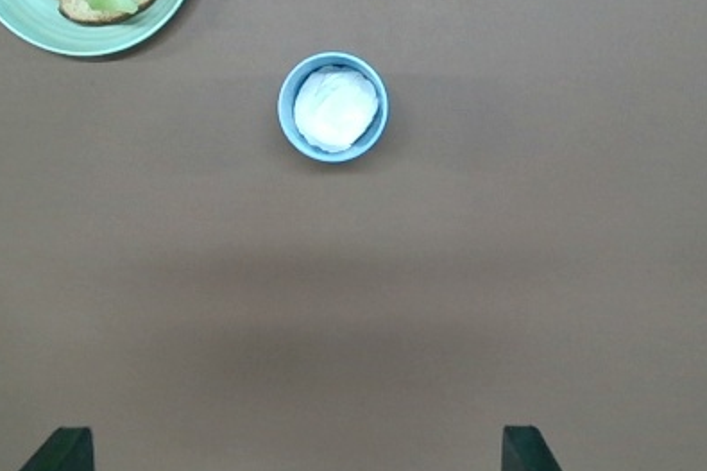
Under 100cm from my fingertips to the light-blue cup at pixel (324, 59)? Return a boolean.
True
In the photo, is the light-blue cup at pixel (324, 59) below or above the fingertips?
Above
